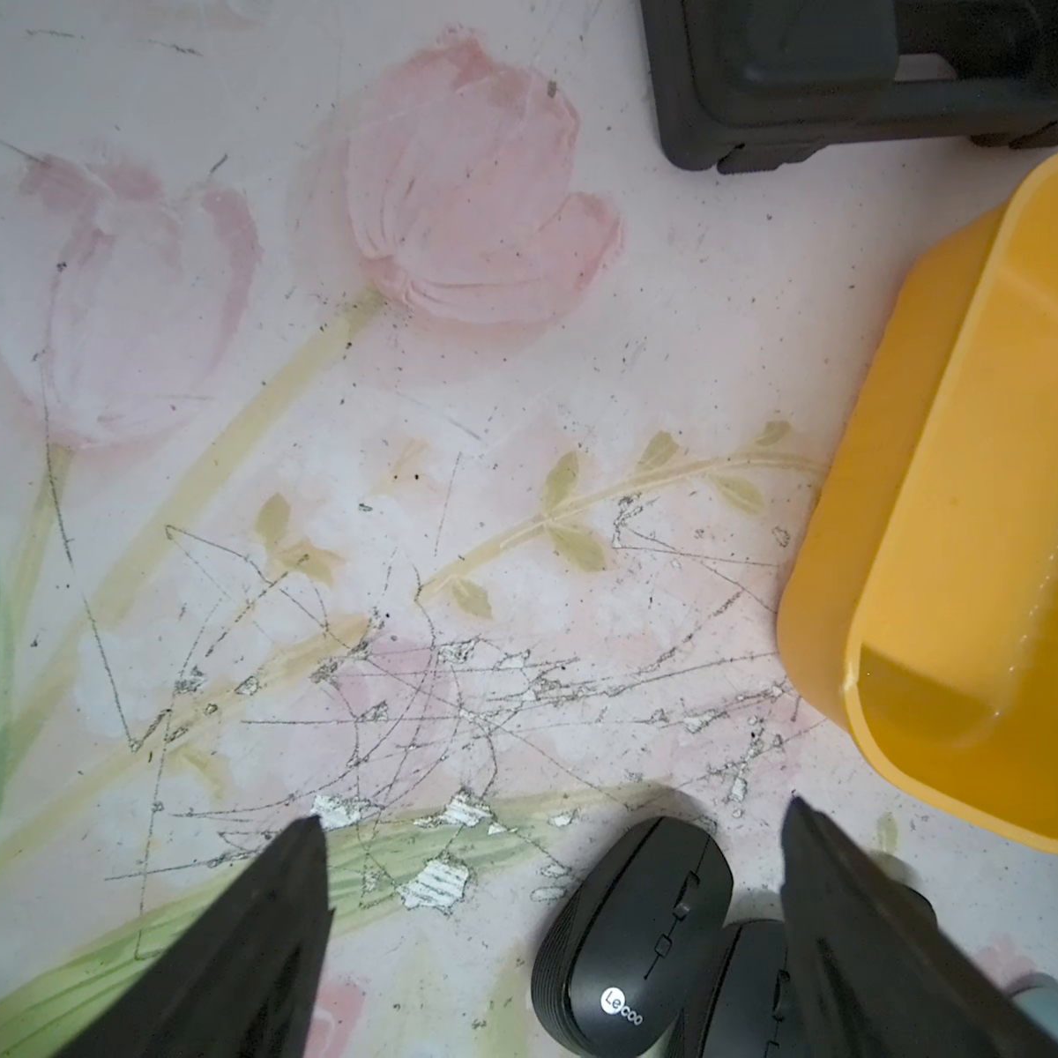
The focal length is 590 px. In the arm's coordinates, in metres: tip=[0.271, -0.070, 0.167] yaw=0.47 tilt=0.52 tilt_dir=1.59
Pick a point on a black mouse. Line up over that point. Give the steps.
Black mouse: at (632, 938)
Going straight down, the gripper lands at: (470, 648)
Error right in the picture ≈ 0.061 m
Error up in the picture ≈ -0.106 m
Picture right, in the arm's axes = (cos(yaw), sin(yaw)) = (cos(0.47), sin(0.47)) = (0.892, 0.453)
Picture up, in the arm's axes = (-sin(yaw), cos(yaw)) = (-0.453, 0.892)
Move = error right × picture right + error up × picture up = 0.061 × (0.892, 0.453) + (-0.106) × (-0.453, 0.892) = (0.102, -0.067) m
Target = tip + move = (0.271, -0.070) + (0.102, -0.067) = (0.373, -0.137) m
Distance to move = √(0.102² + (-0.067)²) = 0.122 m
Lined up already (within 0.02 m)? 0.122 ≥ 0.02, so no
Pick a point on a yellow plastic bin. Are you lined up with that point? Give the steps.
Yellow plastic bin: at (1002, 600)
Going straight down, the gripper lands at: (470, 648)
Error right in the picture ≈ 0.265 m
Error up in the picture ≈ 0.011 m
Picture right, in the arm's axes = (cos(yaw), sin(yaw)) = (cos(0.47), sin(0.47)) = (0.892, 0.453)
Picture up, in the arm's axes = (-sin(yaw), cos(yaw)) = (-0.453, 0.892)
Move = error right × picture right + error up × picture up = 0.265 × (0.892, 0.453) + 0.011 × (-0.453, 0.892) = (0.231, 0.130) m
Target = tip + move = (0.271, -0.070) + (0.231, 0.130) = (0.502, 0.060) m
Distance to move = √(0.231² + 0.130²) = 0.265 m
Lined up (within 0.02 m)? 0.265 ≥ 0.02, so no
